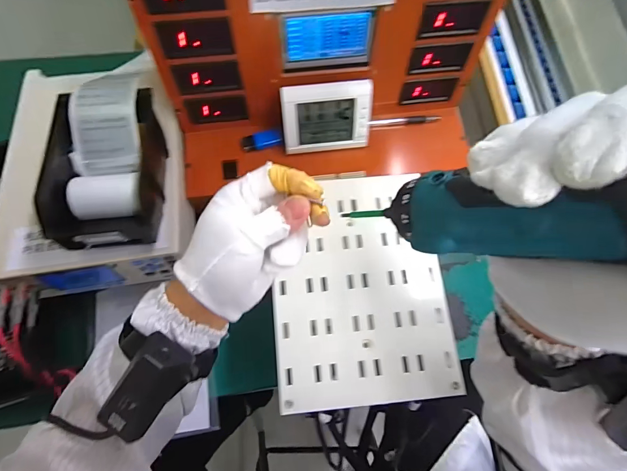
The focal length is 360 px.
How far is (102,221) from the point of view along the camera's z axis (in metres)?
0.394

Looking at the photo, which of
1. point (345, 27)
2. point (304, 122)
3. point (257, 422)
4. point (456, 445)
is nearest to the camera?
point (345, 27)

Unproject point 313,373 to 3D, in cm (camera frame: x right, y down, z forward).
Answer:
(0.0, 13.2, 34.4)

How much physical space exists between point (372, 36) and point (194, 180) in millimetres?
292

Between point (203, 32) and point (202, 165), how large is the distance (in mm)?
165

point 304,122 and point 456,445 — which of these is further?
point 456,445

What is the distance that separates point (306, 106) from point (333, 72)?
2.45 inches

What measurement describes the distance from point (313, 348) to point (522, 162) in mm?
270

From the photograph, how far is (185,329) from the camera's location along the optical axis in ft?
0.859

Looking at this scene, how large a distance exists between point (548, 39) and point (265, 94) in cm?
118.1

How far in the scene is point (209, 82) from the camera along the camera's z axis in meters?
0.448

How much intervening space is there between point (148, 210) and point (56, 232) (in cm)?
9.0

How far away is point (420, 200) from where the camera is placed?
0.178 m

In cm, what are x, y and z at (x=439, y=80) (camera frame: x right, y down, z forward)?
(17.1, -20.9, 48.5)

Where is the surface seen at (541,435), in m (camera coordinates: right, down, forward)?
(0.139, 0.122, 0.220)

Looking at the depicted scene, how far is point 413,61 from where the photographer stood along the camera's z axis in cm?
45.6

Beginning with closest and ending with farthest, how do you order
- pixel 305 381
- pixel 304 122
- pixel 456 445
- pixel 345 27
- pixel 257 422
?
pixel 305 381, pixel 345 27, pixel 304 122, pixel 456 445, pixel 257 422

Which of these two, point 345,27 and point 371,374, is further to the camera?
point 345,27

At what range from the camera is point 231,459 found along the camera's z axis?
1.092 metres

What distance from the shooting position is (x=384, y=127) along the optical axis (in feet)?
1.717

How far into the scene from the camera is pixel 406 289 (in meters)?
0.371

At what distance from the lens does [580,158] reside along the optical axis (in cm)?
11.8

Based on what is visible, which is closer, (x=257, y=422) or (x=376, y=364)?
(x=376, y=364)
